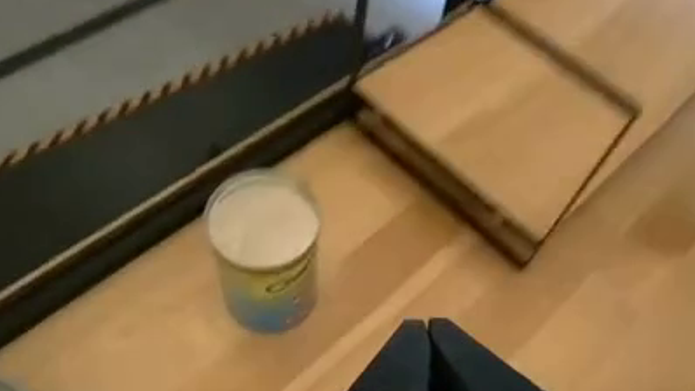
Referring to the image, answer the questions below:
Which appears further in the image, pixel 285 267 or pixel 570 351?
pixel 570 351

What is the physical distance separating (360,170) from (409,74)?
0.303ft

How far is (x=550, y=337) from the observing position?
0.41m

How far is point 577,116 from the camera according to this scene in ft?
1.58

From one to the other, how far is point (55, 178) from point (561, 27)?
4.310ft

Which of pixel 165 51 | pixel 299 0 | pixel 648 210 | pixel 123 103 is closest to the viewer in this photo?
pixel 648 210

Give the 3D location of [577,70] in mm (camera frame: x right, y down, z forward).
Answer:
(208, -113, 515)

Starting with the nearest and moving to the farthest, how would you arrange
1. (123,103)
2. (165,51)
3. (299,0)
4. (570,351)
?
1. (570,351)
2. (123,103)
3. (165,51)
4. (299,0)

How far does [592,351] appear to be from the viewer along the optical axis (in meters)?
0.41

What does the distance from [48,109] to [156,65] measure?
0.33 metres

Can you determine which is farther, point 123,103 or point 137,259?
point 123,103

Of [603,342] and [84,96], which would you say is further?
[84,96]

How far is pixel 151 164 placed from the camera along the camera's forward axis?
4.944ft

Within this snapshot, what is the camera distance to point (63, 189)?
1440 mm

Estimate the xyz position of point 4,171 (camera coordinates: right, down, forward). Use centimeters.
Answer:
(-86.3, -5.7, 145.4)

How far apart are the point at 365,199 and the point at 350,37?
4.901 feet

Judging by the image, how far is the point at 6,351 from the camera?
371 mm

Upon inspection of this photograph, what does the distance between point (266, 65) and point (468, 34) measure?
1302 millimetres

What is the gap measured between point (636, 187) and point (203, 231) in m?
0.38

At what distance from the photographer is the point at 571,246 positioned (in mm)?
457

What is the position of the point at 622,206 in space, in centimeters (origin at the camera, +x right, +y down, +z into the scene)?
(24.0, 1.0, 48.4)

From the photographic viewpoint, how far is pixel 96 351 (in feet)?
1.24

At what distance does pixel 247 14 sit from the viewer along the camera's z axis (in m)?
1.92
